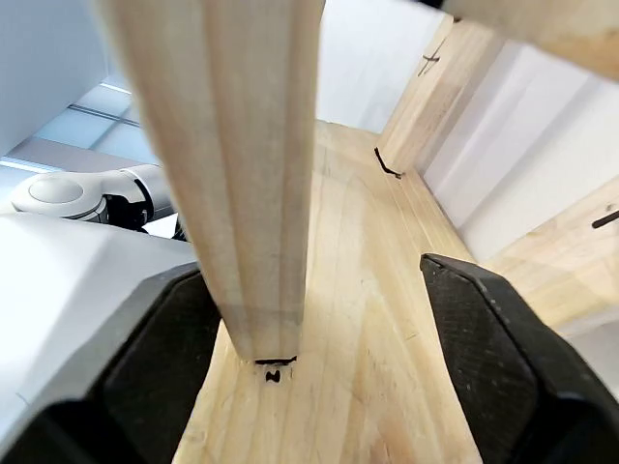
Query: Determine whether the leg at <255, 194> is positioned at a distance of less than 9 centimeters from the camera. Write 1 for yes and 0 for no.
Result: 1
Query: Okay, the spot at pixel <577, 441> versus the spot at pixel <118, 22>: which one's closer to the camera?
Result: the spot at pixel <118, 22>
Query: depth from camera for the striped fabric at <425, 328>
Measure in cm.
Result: striped fabric not visible
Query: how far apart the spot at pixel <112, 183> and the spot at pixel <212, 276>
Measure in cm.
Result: 35.6 centimeters
